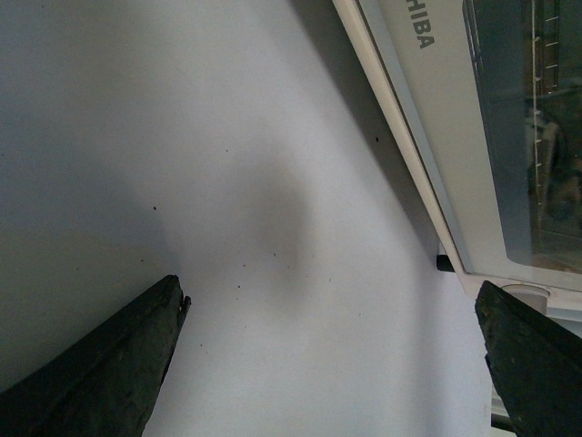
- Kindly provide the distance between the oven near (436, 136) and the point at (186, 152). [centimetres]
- 13.3cm.
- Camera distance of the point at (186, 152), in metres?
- 0.107m.
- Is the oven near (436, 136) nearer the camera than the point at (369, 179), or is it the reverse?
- The oven near (436, 136).
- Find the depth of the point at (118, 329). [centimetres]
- 7.4cm.
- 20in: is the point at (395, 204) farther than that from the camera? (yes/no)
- No.
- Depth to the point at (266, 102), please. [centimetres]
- 13.9cm.
